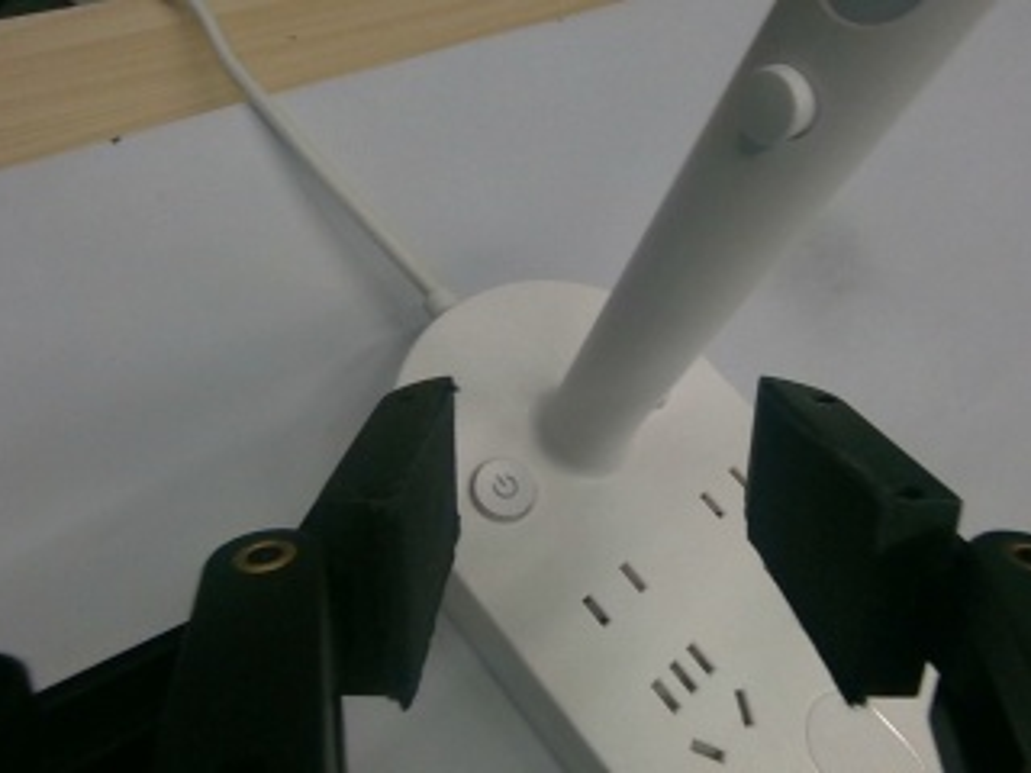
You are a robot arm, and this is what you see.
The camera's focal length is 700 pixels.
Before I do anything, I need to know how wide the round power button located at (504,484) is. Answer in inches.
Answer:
0.6 inches
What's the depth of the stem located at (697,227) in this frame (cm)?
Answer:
10.8 centimetres
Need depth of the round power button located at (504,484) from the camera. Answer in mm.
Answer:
170 millimetres
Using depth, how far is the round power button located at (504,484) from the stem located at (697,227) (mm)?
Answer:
86 millimetres
